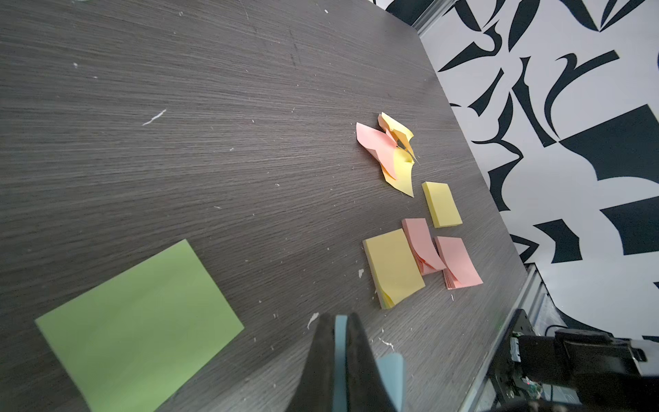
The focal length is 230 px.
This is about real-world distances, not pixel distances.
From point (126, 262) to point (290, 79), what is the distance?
0.249 metres

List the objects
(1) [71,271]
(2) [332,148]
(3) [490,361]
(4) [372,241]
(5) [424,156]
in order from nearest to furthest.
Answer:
(1) [71,271]
(4) [372,241]
(2) [332,148]
(3) [490,361]
(5) [424,156]

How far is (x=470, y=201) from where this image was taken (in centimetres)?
51.2

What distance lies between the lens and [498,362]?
0.348m

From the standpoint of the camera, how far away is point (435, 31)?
2.375 feet

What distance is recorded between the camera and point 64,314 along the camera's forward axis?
0.415ft

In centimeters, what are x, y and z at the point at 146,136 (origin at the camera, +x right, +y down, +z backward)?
(-14.9, -4.5, -18.1)

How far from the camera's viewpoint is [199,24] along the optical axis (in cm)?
24.3

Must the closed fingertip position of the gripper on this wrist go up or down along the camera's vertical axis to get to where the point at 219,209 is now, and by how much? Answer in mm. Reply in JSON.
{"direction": "up", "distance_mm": 41}

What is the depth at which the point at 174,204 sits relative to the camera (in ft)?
0.581

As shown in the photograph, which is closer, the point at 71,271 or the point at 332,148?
the point at 71,271

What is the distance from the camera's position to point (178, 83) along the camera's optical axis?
21.0 cm

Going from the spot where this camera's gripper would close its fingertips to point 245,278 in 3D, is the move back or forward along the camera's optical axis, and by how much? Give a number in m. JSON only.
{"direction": "forward", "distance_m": 0.094}

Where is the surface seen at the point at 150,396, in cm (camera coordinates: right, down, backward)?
(-10.7, 10.8, -13.4)

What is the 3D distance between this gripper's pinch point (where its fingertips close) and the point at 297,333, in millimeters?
125

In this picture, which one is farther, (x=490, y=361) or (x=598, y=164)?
(x=598, y=164)

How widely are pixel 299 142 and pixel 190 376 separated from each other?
8.46 inches

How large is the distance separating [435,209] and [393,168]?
10.9 cm

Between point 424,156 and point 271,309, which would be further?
point 424,156

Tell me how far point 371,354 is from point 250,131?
8.76 inches

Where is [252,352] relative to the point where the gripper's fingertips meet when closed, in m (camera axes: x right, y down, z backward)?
(-0.064, 0.060, -0.080)

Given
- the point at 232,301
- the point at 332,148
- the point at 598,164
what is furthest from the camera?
the point at 598,164

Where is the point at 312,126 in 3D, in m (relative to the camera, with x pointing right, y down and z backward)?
(-0.029, -0.085, -0.294)

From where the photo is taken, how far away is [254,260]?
0.198m

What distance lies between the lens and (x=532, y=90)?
57.8 centimetres

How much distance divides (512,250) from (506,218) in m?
0.124

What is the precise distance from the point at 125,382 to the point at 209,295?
0.183 feet
